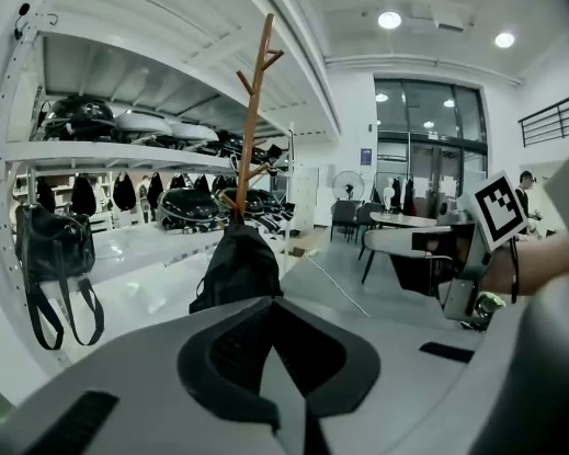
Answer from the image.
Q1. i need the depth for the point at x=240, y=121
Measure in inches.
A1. 47.4 in from the camera.

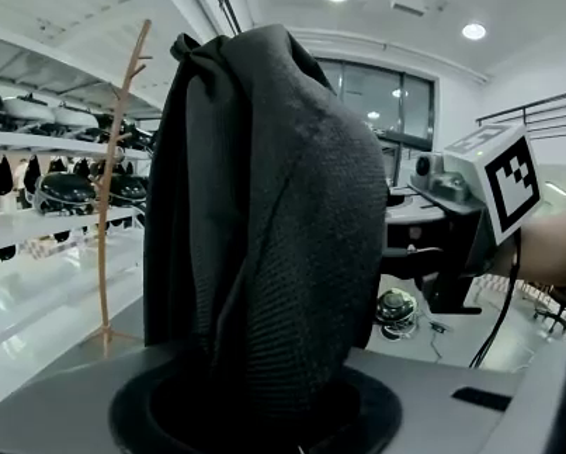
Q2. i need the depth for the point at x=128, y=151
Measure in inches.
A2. 45.3 in from the camera.

